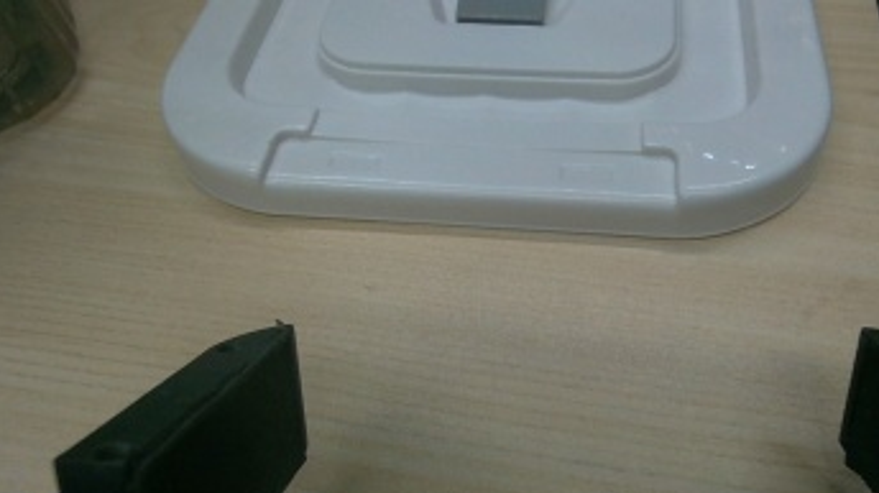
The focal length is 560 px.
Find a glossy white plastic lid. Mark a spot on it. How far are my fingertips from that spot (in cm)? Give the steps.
Where the fingertips would meet: at (564, 338), depth ≈ 11.2 cm
Glossy white plastic lid: at (622, 121), depth ≈ 13.9 cm
Ahead = object depth - fingertip depth = 13.9 - 11.2 = 2.7 cm
Right of the fingertips ≈ 1.7 cm
Down from the fingertips ≈ -5.3 cm
Straight-line distance = sqrt(ahead^2 + right^2 + down^2) = sqrt(2.7^2 + 1.7^2 + (-5.3)^2) = 6.2 cm
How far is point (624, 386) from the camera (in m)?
0.111
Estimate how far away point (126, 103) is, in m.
0.157
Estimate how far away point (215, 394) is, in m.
0.064
